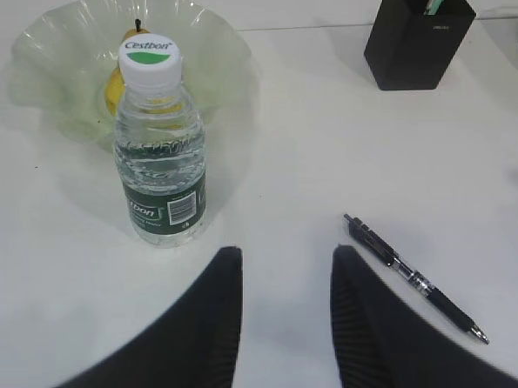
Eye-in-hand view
Question: Tool tip moves 0.2 m along its heading. Still short of the bottle afterwards?
Answer: no

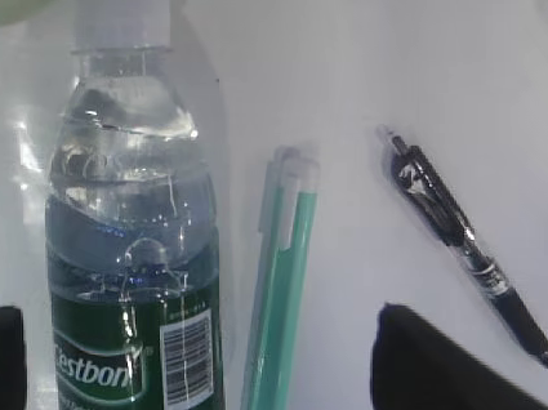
Question: Tool tip moves 0.2 m along its heading. Still short of the bottle at (137,324) afterwards?
Answer: no

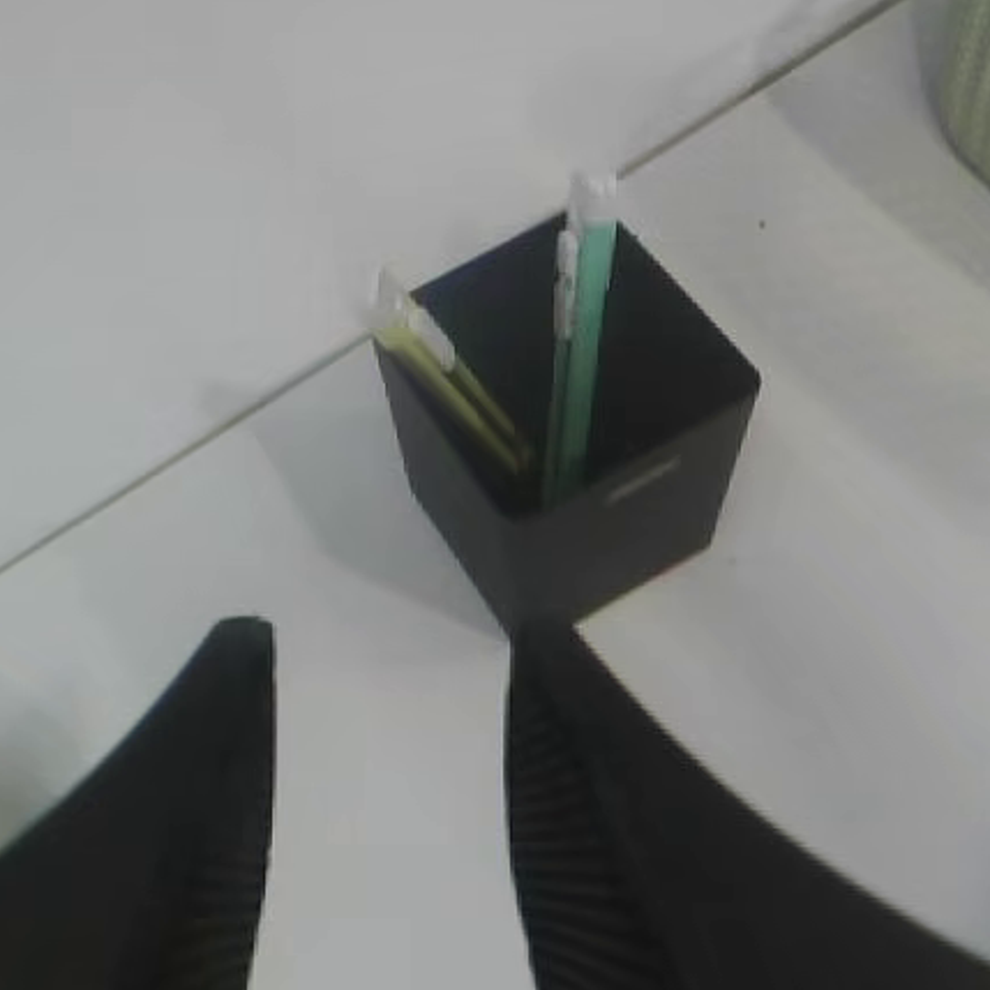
Question: Tool tip moves 0.39 m along its heading. Still short of the green-bodied pen at (580,326) afterwards?
Answer: no

